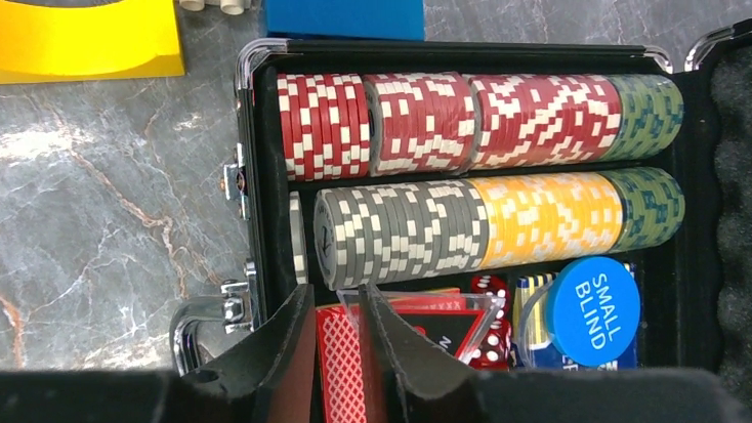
Input: Teleop here — fingers closer to the case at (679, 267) or the yellow arch?
Output: the yellow arch
